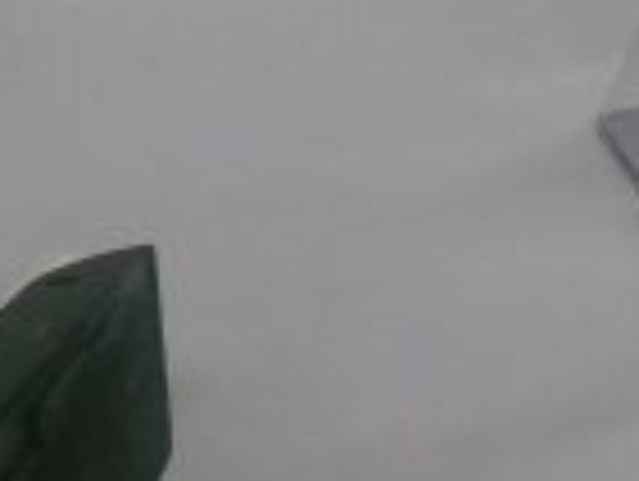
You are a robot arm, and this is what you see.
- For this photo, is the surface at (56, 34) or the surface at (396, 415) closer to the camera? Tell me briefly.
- The surface at (396, 415).
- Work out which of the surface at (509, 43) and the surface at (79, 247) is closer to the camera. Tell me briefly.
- The surface at (79, 247), it seems.
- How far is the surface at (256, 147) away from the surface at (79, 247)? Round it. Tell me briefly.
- Roughly 2 inches in a straight line.
